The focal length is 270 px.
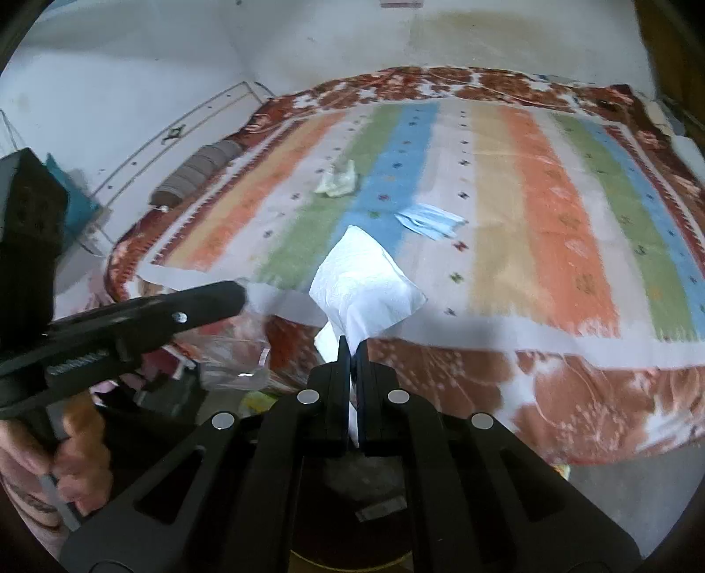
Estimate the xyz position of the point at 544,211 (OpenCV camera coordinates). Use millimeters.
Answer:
(313, -109, 345)

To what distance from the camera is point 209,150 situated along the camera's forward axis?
34.69 inches

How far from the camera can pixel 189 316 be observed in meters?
0.109

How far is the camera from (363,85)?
0.983m

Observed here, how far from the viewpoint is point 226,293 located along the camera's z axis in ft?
0.421

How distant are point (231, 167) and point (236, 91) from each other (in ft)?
2.314

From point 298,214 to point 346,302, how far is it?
416 mm

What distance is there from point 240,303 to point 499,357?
239 mm

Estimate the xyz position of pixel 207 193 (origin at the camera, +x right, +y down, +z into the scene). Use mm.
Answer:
(-445, -266, 735)

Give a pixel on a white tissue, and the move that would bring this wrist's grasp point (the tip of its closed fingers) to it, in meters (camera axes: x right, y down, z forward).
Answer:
(361,282), offset (0.004, -0.035, -0.011)

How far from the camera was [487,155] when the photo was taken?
0.473 m

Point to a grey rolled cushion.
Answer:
(194, 174)

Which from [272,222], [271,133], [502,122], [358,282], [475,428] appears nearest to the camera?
[475,428]

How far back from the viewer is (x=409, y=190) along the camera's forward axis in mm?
458

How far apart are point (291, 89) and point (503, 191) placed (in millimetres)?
1334

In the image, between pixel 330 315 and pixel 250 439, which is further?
pixel 330 315

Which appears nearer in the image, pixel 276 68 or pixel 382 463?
pixel 382 463

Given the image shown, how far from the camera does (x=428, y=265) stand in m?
0.339

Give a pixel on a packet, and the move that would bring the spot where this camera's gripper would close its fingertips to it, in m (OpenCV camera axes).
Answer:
(381, 507), offset (0.052, 0.345, 0.200)

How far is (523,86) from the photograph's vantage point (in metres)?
0.668
